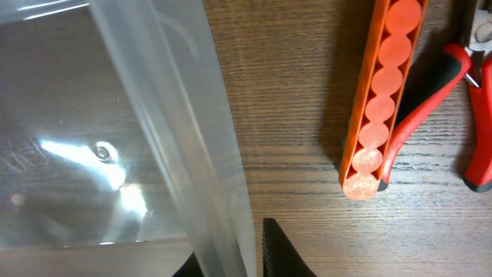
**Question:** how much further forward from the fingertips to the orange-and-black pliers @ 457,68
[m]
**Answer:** Around 0.044 m to go.

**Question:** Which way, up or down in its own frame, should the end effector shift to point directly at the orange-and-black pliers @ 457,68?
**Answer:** It's up.

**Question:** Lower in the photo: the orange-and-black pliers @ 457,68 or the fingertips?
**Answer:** In the photo, the fingertips appear lower than the orange-and-black pliers @ 457,68.

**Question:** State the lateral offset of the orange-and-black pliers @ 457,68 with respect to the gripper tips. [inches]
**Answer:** I'd say 3.8 in to the right.

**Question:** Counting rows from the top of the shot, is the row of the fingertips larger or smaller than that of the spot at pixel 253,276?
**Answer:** The row number is smaller for the fingertips.

